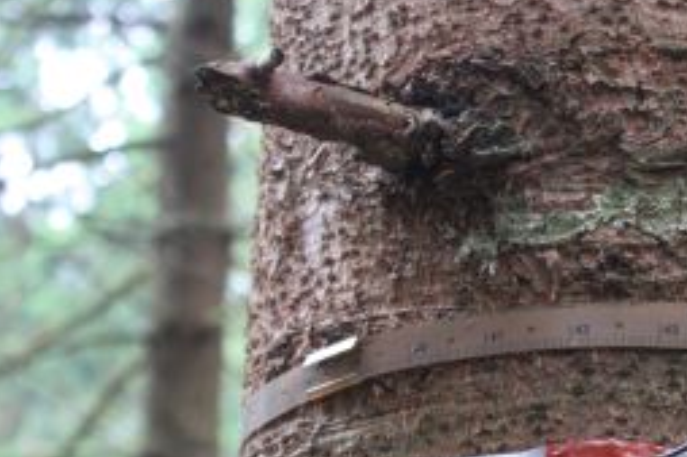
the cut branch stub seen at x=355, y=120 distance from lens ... 1083 millimeters
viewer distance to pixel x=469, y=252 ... 1118 millimeters
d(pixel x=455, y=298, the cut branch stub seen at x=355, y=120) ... 81 millimeters
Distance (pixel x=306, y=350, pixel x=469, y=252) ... 89 millimeters
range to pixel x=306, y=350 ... 1159 millimeters
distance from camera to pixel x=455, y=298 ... 1115 millimeters
